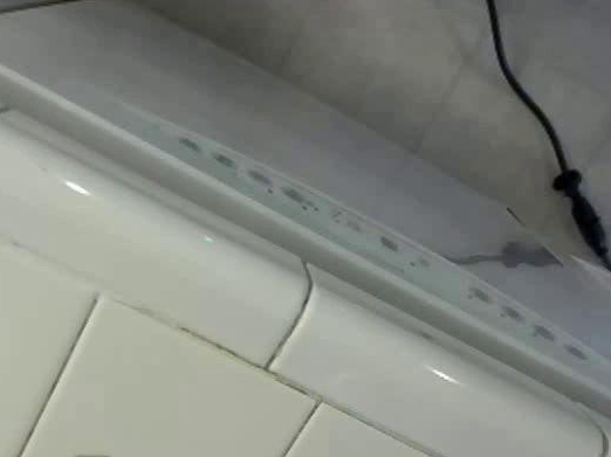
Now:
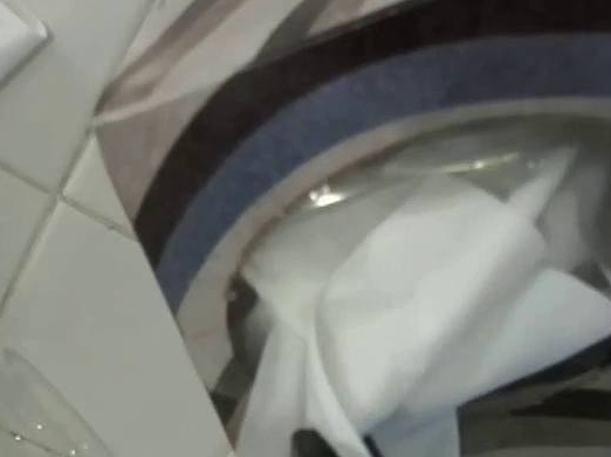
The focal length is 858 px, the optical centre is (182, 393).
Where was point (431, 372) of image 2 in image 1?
out of view
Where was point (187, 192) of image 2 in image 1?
out of view
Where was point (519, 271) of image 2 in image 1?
out of view
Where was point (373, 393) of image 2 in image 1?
out of view
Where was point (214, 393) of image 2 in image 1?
out of view
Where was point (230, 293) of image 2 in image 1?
out of view
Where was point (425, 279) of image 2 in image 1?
out of view
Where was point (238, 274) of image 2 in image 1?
out of view
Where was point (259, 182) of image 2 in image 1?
out of view
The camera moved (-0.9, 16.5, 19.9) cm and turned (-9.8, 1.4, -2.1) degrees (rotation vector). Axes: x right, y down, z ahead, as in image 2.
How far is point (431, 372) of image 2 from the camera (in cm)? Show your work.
In image 1: out of view, so can't triangulate
Depth ≈ 16.2 cm
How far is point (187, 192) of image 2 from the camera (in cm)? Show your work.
In image 1: out of view, so can't triangulate
Depth ≈ 16.6 cm
